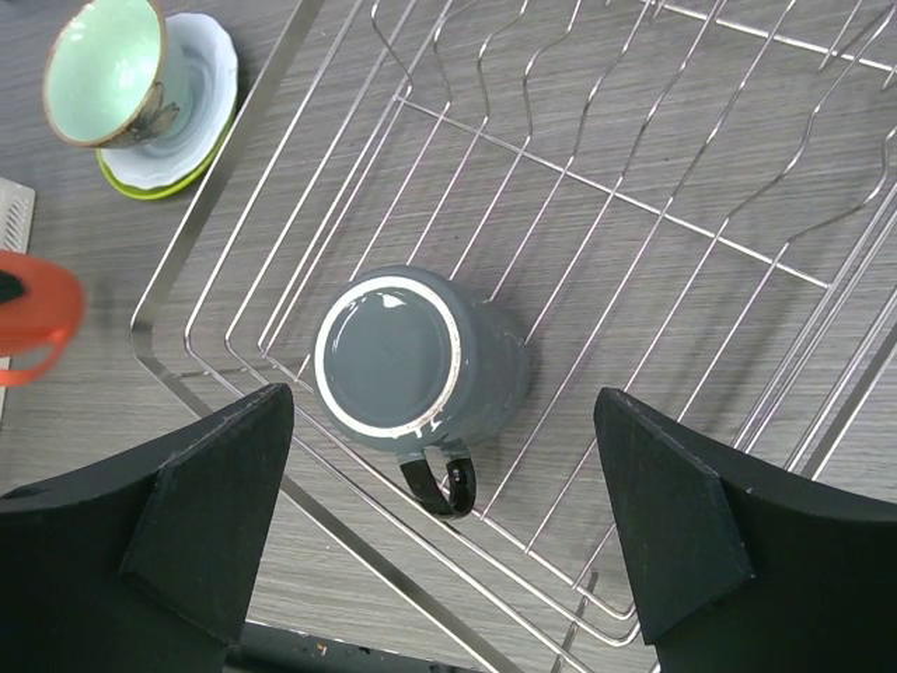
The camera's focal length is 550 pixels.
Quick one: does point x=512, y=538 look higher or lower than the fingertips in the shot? lower
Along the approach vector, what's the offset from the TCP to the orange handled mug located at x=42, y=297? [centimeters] approx. 17.7 centimeters
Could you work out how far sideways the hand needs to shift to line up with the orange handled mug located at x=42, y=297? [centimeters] left: 27.9 centimeters
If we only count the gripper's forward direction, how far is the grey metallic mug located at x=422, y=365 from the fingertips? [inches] approx. 2.3 inches
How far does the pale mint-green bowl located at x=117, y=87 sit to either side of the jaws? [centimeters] left: 26.7 centimeters
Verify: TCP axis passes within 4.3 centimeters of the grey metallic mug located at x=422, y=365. no
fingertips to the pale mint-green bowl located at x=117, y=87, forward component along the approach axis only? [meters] approx. 0.349 meters
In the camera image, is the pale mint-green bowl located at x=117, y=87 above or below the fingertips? above
